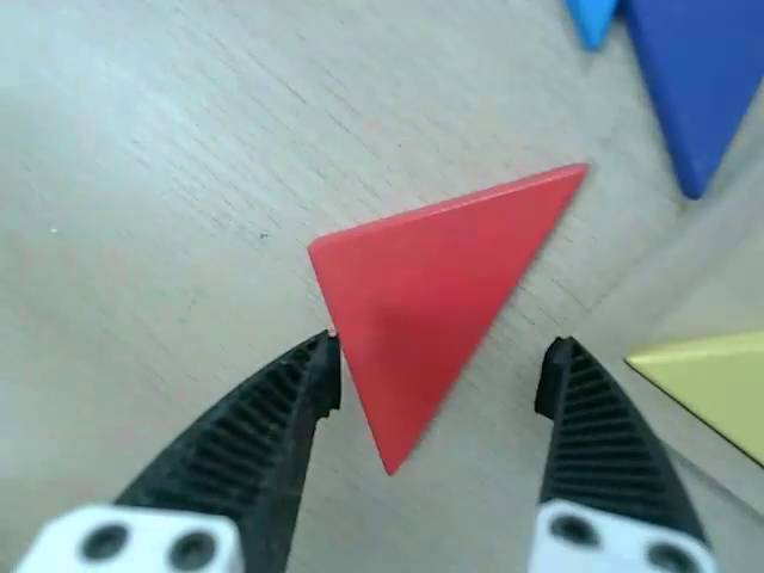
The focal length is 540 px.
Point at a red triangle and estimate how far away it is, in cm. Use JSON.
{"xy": [418, 281], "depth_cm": 13.8}
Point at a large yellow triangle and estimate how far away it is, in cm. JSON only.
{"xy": [712, 375], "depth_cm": 13.3}
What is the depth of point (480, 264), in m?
0.136
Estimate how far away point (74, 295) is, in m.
0.150
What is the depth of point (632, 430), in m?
0.097
